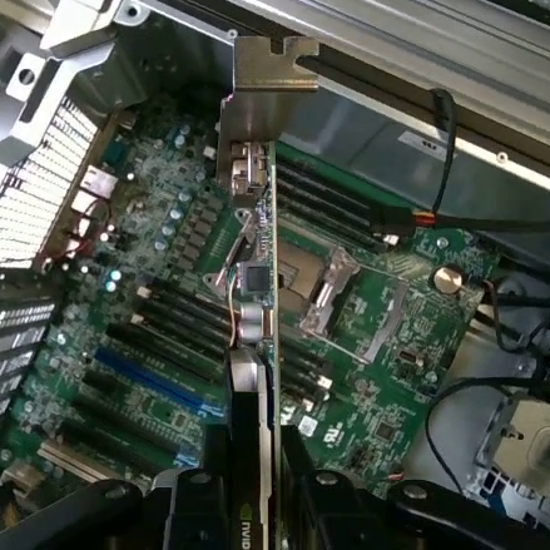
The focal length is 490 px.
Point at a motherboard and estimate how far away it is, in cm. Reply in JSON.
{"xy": [169, 281], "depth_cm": 38.0}
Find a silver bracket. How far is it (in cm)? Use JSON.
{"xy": [269, 83], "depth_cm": 11.8}
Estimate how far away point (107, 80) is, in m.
0.287
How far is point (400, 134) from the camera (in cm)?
25.8
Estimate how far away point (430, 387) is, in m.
0.363
